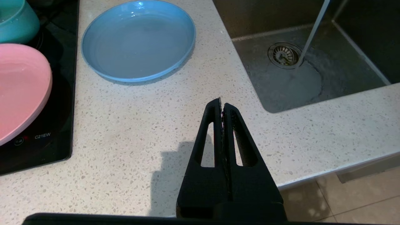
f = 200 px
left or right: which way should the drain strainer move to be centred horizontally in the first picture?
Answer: Left
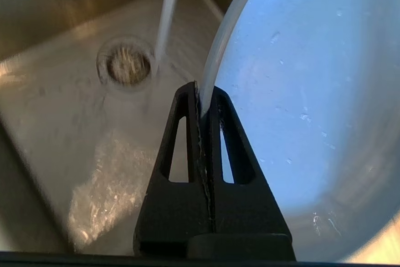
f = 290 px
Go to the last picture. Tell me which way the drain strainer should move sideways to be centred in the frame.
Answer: Right
